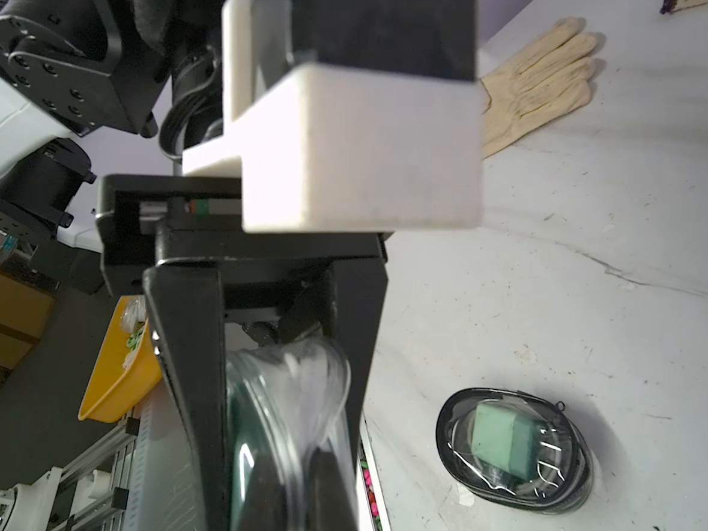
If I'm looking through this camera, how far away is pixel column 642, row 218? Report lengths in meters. 0.385 meters
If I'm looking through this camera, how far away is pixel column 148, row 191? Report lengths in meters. 0.115 meters
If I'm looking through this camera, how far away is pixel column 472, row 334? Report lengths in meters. 0.430 meters
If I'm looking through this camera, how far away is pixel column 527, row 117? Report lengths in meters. 0.503 meters
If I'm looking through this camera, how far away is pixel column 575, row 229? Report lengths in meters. 0.416 meters
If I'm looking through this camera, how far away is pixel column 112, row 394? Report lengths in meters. 0.683 meters
